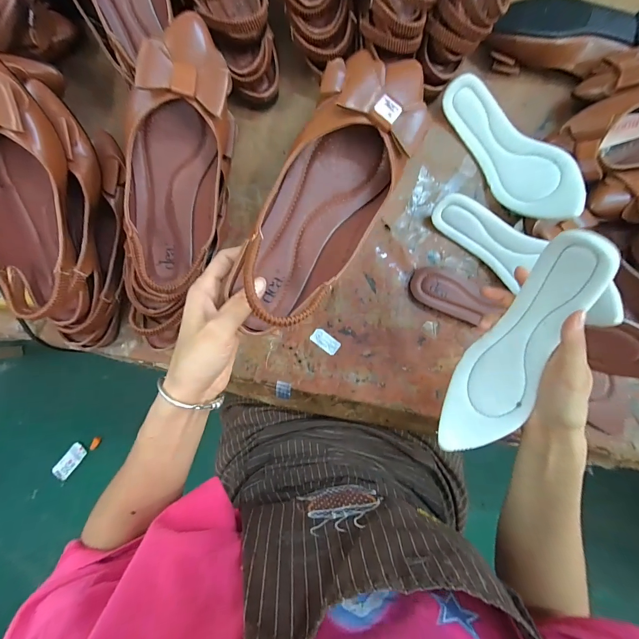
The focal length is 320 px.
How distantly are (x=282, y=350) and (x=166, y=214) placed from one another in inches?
8.50

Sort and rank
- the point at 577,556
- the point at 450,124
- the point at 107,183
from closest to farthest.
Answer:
1. the point at 577,556
2. the point at 107,183
3. the point at 450,124

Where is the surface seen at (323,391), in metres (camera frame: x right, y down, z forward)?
(0.006, 0.098, 0.442)

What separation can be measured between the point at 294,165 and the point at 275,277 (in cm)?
9.8

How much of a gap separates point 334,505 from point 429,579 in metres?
0.14

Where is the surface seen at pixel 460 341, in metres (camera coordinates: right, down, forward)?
(0.192, 0.030, 0.436)

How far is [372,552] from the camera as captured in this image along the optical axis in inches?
9.00

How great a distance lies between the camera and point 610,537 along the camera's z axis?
4.547 feet

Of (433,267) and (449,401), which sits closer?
(449,401)

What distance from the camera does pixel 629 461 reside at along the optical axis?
17.15 inches

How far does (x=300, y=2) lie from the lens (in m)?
0.37

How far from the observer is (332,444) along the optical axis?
0.45m

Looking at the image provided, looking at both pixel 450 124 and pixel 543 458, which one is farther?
pixel 450 124

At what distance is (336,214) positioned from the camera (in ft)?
0.92

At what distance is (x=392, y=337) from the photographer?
0.44m

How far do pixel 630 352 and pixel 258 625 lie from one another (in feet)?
1.58

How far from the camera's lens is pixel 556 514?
31.0 centimetres

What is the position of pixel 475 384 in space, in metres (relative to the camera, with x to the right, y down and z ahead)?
(0.168, 0.070, 0.345)

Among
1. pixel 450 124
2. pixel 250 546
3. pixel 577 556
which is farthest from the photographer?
pixel 450 124

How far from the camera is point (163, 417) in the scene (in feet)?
0.84

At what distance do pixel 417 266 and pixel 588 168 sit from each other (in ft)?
0.75

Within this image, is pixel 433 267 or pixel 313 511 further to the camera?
pixel 433 267

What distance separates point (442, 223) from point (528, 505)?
13.23 inches
